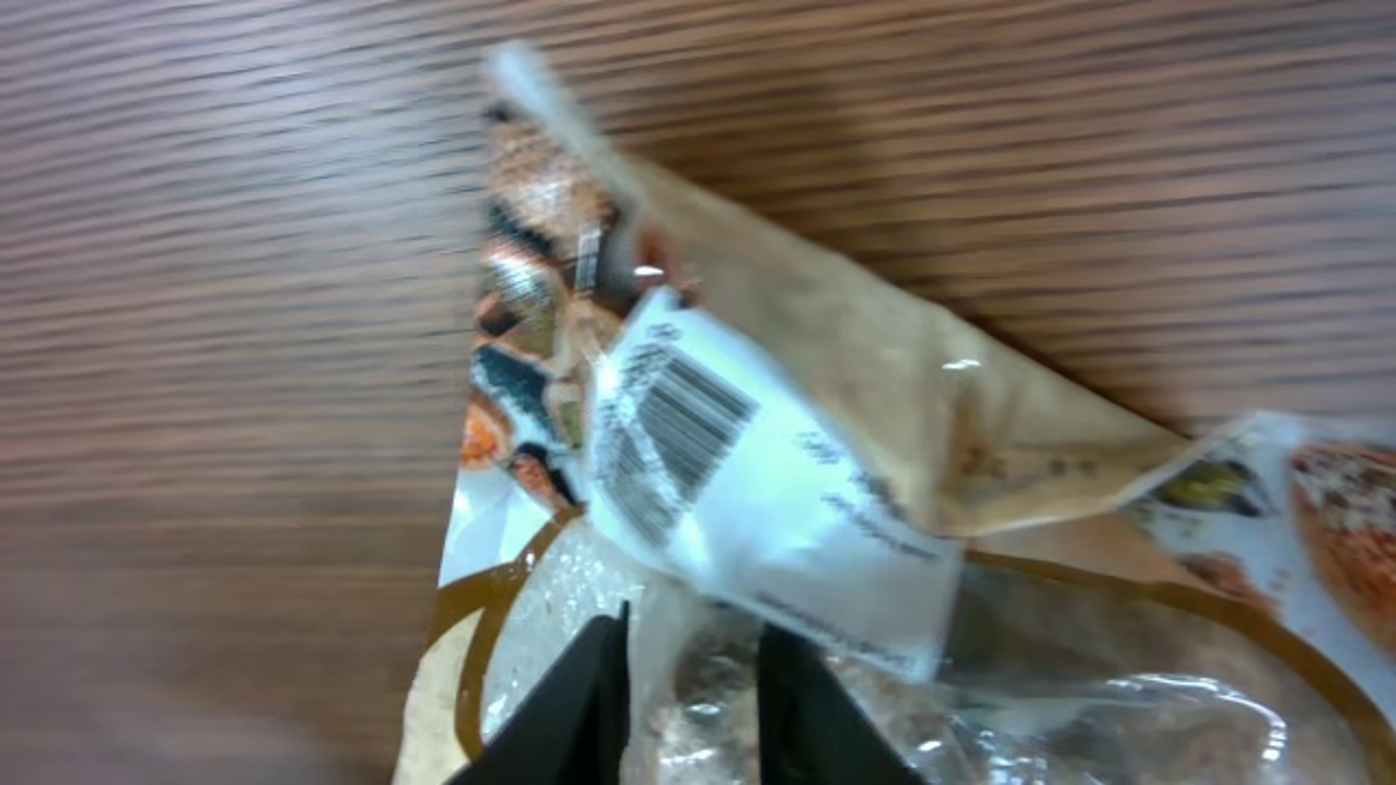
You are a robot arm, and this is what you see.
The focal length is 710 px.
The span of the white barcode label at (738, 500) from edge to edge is 2.8 centimeters.
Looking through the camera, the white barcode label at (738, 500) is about 9.1 centimeters away.
